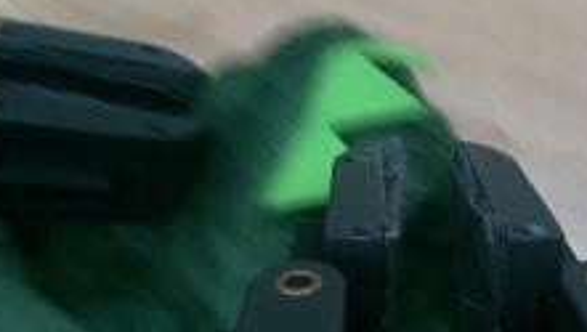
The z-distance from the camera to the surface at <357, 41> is 100 millimeters.
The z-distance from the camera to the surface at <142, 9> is 176 millimeters.
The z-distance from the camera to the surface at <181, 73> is 105 millimeters.
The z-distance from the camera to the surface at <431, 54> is 138 millimeters.
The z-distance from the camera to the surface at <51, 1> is 191 millimeters.
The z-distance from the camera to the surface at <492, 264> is 73 millimeters.
